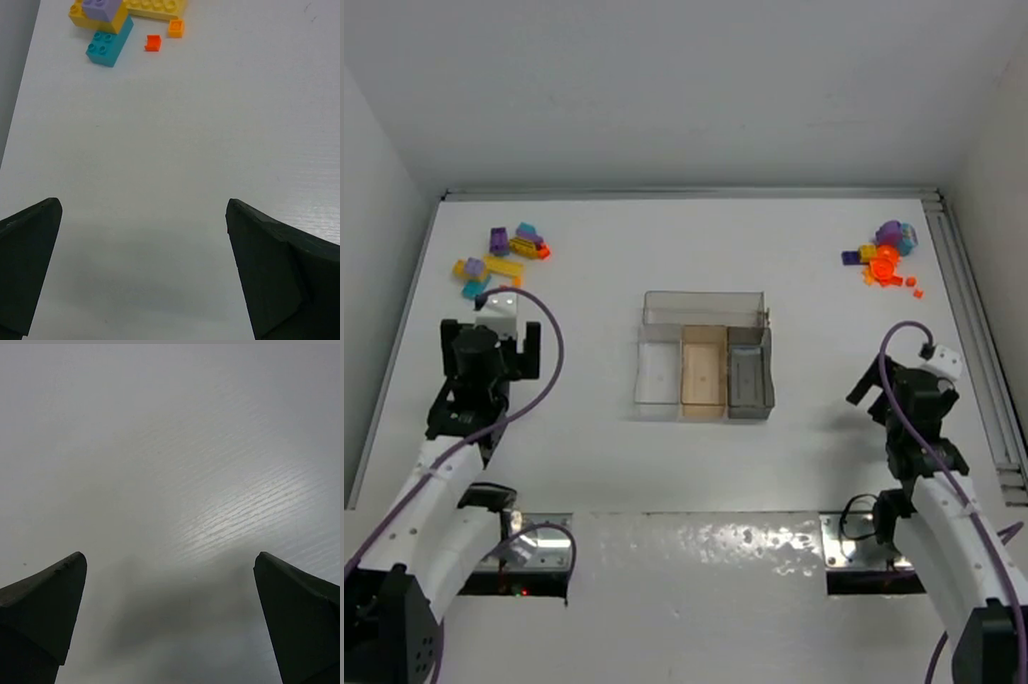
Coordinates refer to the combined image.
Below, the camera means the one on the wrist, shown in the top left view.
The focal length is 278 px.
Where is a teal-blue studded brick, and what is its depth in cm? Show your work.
Position in the image: (109, 46)
Endpoints: (96, 31), (123, 45)
Apparent span = √((123 − 96)² + (45 − 31)²) = 30 px
Real span ≈ 3.4 cm
Distance from the camera = focal length × real span ÷ apparent span = 278 × 3.4 ÷ 30 = 31.5 cm
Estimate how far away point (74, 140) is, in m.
0.326
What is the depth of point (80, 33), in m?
0.364
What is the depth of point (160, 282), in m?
0.260
